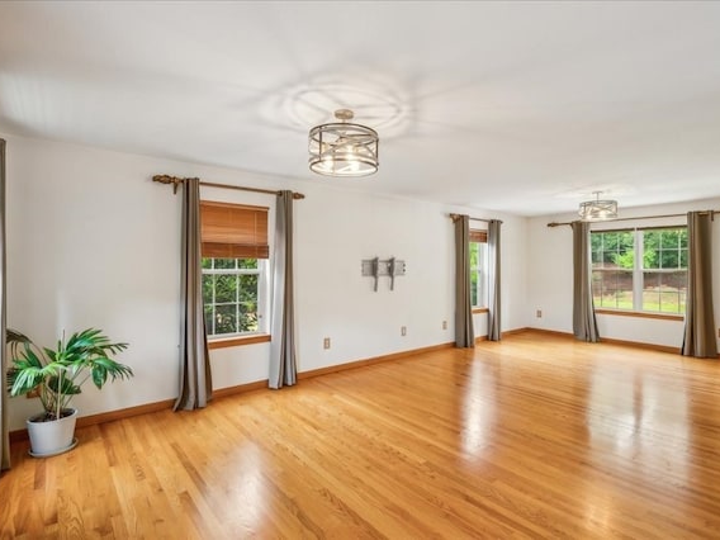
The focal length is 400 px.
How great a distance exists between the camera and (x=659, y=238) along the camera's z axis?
6379mm

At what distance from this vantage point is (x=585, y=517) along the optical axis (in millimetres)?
2130

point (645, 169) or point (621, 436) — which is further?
point (645, 169)

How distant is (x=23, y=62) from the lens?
80.2 inches

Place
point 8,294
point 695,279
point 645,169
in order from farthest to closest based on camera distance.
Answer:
point 695,279, point 645,169, point 8,294

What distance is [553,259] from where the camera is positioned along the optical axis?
300 inches

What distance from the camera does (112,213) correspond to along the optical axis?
3548mm

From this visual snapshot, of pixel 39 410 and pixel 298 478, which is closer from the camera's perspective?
pixel 298 478

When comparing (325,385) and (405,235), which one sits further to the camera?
(405,235)

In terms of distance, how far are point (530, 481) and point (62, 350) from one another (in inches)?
140

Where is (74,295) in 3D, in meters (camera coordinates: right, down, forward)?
(-2.38, 0.22, 3.36)

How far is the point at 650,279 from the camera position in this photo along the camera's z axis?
6.49 meters

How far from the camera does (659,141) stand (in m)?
3.09

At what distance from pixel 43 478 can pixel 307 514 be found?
5.88 feet

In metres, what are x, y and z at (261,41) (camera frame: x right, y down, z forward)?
(-0.44, -1.03, 1.78)

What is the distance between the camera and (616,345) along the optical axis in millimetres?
6619

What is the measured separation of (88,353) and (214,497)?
159cm

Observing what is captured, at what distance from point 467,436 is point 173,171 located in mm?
3574

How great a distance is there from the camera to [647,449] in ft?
9.54

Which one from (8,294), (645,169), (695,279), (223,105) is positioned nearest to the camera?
(223,105)

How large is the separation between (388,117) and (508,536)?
2.52 m

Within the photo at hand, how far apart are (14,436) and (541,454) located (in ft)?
13.1

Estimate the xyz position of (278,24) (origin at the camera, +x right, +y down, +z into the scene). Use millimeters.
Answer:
(-341, -1027, 1665)
